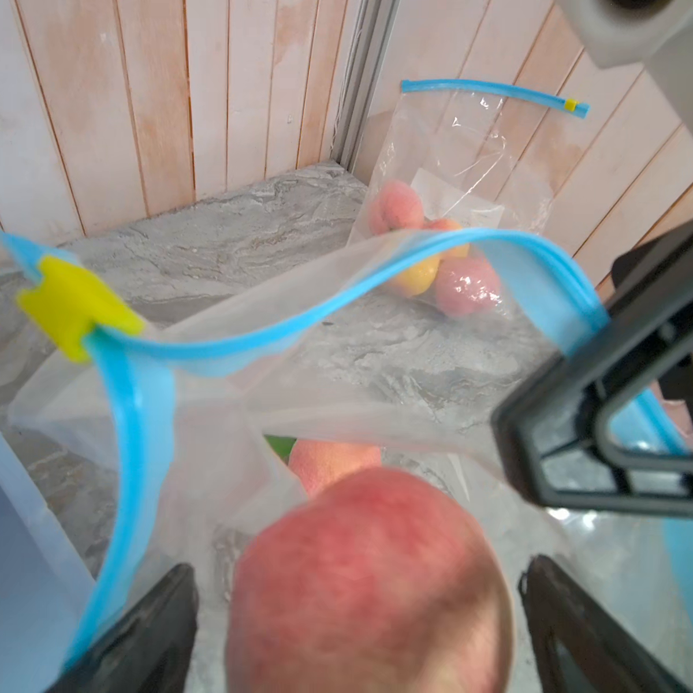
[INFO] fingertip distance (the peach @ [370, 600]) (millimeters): 13
